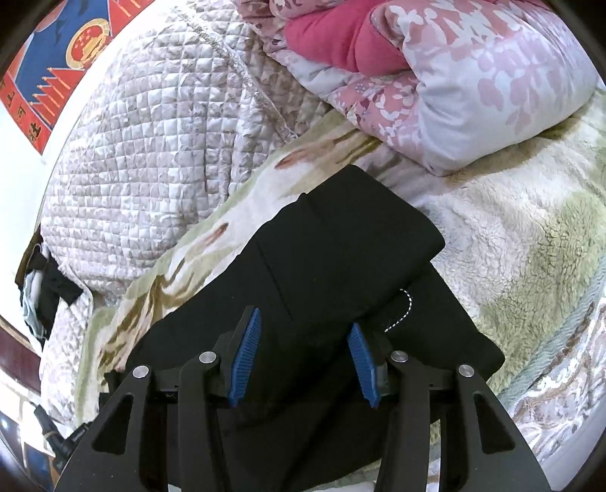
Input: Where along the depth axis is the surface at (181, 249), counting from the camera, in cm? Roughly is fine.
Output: 41 centimeters.
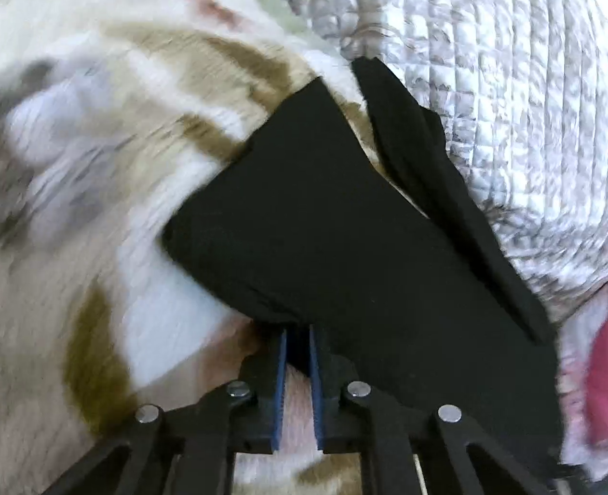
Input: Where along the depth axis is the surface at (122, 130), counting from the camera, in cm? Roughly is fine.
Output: 7 centimeters.
